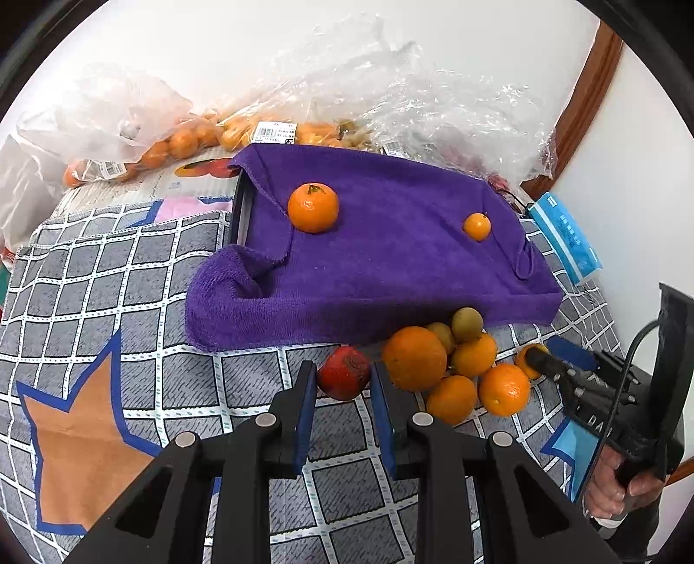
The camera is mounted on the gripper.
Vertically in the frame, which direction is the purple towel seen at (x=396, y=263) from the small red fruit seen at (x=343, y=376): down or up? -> Up
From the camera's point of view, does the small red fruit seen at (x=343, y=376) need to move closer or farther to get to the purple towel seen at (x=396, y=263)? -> Farther
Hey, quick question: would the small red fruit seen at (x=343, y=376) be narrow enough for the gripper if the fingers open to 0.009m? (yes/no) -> No
